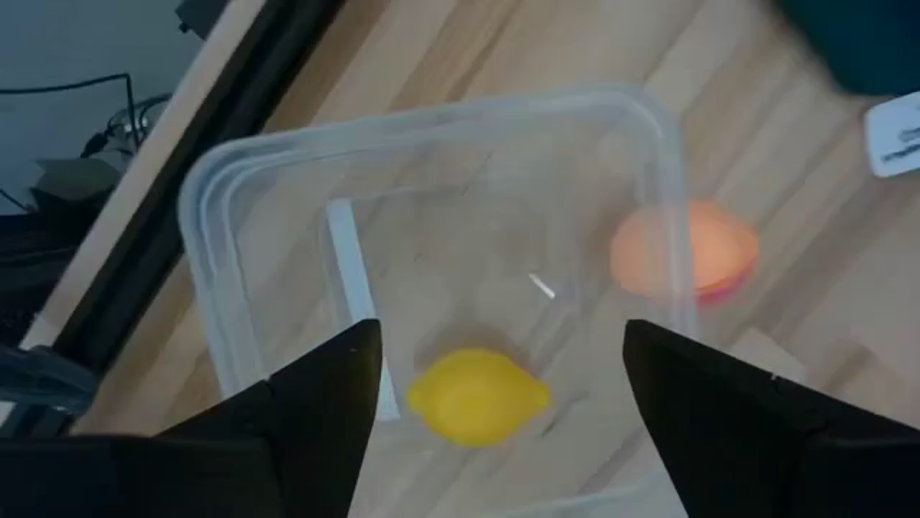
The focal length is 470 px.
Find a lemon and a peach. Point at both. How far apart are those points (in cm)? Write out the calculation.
Lemon: pixel (477, 399), depth ≈ 20.2 cm
Peach: pixel (723, 245), depth ≈ 18.7 cm
Difference in the image plane ≈ 11.9 cm
Depth difference = 20.2 − 18.7 = 1.5 cm
Distance = √(difference in the image plane² + depth difference²) = √(11.9² + 1.5²) = 12.0 cm
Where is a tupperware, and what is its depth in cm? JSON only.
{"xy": [259, 187], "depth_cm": 21.8}
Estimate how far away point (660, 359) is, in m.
0.090
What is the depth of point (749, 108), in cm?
21.8
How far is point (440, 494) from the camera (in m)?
0.248
